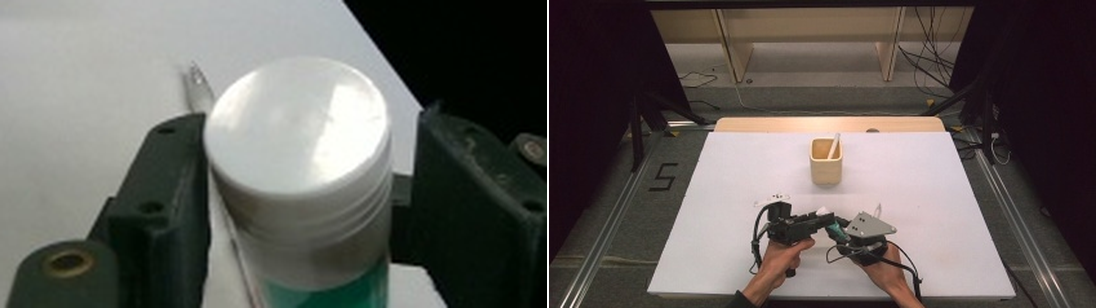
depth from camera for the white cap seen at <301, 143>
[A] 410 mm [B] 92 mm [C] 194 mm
[B] 92 mm
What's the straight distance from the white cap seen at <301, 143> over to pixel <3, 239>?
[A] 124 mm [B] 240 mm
[A] 124 mm
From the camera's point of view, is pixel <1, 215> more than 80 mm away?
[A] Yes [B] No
[A] Yes
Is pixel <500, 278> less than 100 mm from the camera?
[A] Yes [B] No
[A] Yes
